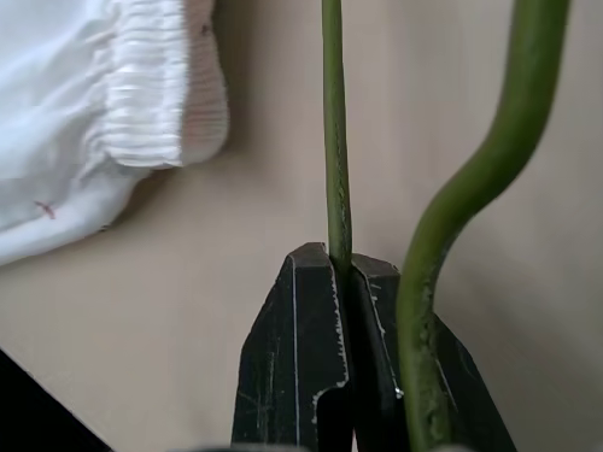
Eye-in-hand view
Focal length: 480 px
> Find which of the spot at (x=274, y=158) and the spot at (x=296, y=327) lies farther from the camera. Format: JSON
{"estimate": "spot at (x=274, y=158)"}
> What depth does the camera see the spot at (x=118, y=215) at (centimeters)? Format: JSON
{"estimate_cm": 16.8}
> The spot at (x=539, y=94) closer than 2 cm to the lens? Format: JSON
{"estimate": false}
